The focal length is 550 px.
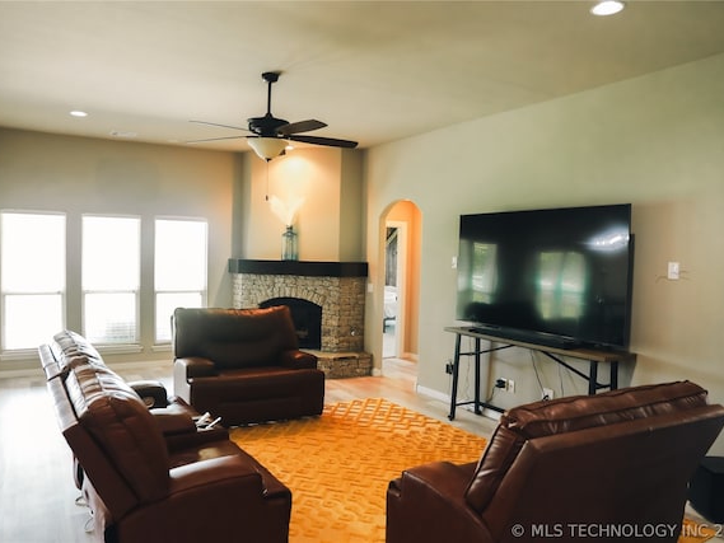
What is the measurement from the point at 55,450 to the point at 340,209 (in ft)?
14.0

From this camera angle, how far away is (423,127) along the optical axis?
233 inches

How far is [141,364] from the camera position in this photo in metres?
7.24

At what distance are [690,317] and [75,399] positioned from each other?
368 centimetres

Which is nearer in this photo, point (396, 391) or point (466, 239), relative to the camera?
point (466, 239)

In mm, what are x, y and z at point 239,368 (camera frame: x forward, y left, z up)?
(5120, 1142, -904)

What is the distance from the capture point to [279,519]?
2.41 meters

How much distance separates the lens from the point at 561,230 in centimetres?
436

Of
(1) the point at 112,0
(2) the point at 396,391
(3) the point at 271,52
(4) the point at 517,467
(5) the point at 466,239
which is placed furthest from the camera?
(2) the point at 396,391

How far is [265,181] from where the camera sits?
24.7 ft

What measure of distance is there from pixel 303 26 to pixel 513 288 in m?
2.75

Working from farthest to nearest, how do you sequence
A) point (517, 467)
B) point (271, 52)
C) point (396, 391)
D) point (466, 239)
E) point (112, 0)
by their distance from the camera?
1. point (396, 391)
2. point (466, 239)
3. point (271, 52)
4. point (112, 0)
5. point (517, 467)

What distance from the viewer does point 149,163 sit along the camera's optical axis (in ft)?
23.6

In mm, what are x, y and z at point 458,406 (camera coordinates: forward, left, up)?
(5625, -982, -1372)

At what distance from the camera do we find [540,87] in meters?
4.37

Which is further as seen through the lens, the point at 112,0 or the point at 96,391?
the point at 112,0

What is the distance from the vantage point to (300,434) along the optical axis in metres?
4.66

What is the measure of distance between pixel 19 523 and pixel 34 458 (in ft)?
3.45

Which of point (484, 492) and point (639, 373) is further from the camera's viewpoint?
point (639, 373)

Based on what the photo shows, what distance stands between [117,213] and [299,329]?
2.81m

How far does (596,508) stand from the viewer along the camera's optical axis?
220cm

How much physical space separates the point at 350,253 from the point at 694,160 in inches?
170

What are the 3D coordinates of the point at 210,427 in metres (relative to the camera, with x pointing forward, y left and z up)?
(3.22, 0.89, -0.92)
